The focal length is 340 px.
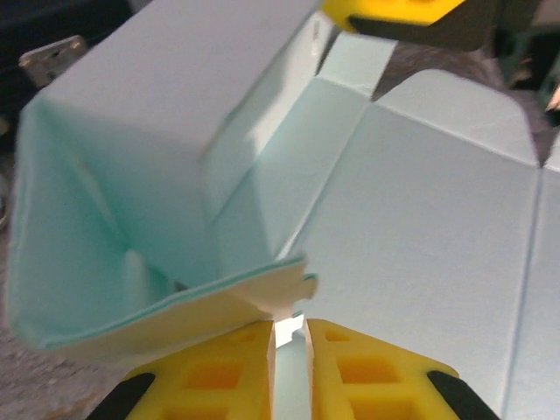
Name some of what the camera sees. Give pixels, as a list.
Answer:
- paper box (157, 175)

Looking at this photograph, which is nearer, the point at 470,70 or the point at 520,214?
the point at 520,214

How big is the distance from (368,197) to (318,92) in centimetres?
7.7

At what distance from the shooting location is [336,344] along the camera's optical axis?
0.07 metres

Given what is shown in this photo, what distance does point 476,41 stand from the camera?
90 millimetres

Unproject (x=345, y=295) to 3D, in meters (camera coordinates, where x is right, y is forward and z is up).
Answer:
(0.027, 0.151, -0.037)

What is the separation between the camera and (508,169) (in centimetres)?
18.9

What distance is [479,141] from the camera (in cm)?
19.7

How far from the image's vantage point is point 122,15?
0.15 meters

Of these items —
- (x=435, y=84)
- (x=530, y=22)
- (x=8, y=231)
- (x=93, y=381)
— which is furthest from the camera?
(x=435, y=84)

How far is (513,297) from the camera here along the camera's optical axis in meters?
0.15

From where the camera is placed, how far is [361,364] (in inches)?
2.76

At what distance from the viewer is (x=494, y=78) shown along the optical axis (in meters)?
0.22

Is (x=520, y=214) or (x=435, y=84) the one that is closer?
(x=520, y=214)

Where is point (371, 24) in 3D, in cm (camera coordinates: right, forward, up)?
(2.6, 10.0, 5.4)

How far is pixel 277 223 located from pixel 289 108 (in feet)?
0.24

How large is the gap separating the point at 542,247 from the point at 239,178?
0.15 m

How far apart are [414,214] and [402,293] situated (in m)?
0.04
